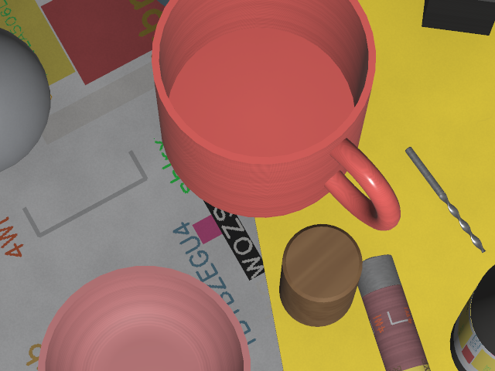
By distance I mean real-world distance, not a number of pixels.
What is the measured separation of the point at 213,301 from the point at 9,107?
0.119 meters

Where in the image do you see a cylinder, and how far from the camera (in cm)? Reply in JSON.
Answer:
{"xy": [319, 274], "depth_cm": 76.1}

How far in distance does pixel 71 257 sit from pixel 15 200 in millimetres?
36

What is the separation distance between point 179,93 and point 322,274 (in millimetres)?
124

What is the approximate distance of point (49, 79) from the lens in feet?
2.767

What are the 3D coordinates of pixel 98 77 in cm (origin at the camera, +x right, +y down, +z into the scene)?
(-6.8, -4.9, 84.4)

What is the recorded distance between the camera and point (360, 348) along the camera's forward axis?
0.811 metres

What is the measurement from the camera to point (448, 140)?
83.5 centimetres

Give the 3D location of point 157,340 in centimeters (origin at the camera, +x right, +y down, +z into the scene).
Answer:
(-3.9, 6.7, 80.9)

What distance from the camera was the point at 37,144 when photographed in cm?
83.5

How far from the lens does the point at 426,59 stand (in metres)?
0.845

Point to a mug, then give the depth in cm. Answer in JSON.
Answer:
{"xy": [270, 105], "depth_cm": 83.5}

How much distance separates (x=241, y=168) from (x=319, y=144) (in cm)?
3.4

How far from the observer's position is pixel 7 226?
2.708ft

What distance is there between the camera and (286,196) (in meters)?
0.794

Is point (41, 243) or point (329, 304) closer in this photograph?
point (329, 304)

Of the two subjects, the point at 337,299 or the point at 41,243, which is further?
the point at 41,243

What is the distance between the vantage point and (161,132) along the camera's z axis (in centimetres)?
81.8
